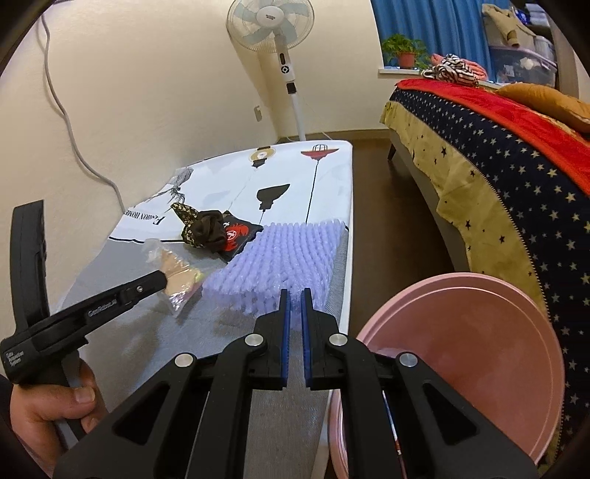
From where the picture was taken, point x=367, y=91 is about 1158 millimetres away.
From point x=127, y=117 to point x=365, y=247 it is 818 millimetres.
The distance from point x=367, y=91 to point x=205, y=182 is 1267 millimetres.
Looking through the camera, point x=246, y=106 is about 1008 millimetres away.
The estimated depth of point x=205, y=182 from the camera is 472 millimetres.
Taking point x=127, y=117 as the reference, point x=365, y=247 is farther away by 375 millimetres.
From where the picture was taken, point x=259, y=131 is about 1173 millimetres away.
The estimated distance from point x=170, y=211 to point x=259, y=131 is 954 millimetres.
